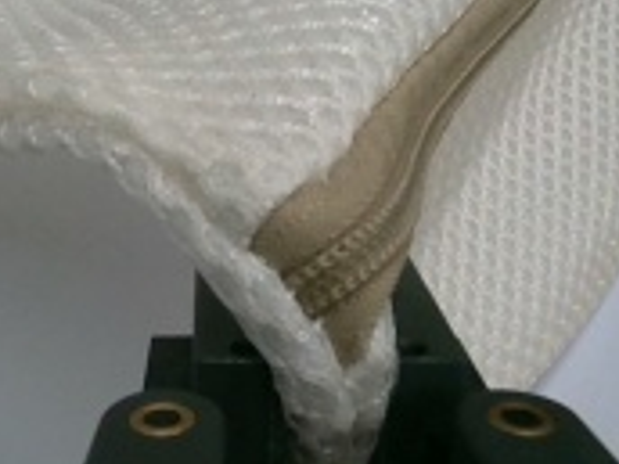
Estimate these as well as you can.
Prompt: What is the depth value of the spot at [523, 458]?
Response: It's about 67 mm away.

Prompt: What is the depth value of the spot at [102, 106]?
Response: It's about 80 mm away.

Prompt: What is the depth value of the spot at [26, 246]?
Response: It's about 146 mm away.

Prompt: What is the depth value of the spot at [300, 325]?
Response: It's about 79 mm away.

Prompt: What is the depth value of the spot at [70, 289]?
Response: It's about 144 mm away.

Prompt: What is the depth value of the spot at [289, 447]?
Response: It's about 85 mm away.

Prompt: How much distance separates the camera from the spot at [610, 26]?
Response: Approximately 176 mm.

